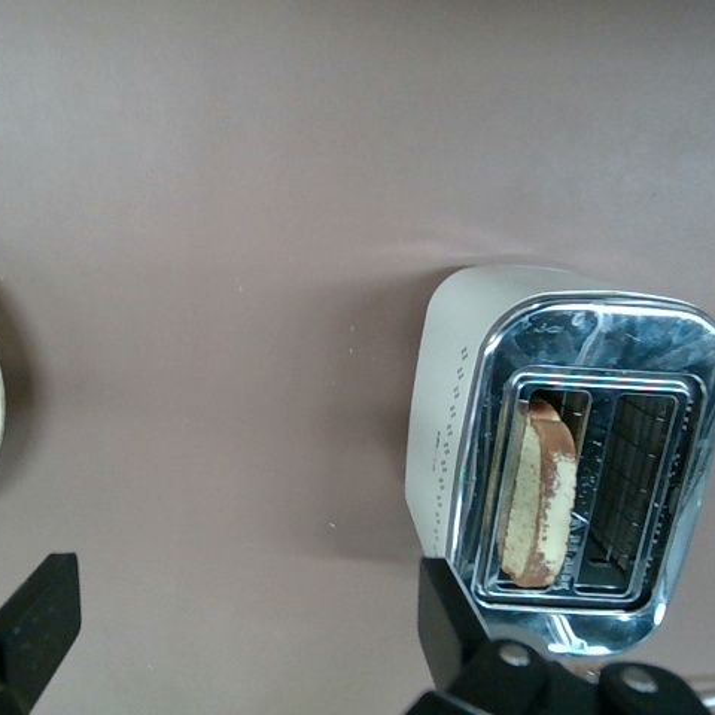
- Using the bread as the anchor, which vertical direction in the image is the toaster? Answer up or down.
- Up
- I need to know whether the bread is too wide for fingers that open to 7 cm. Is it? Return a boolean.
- False
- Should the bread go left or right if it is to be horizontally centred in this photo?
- Left
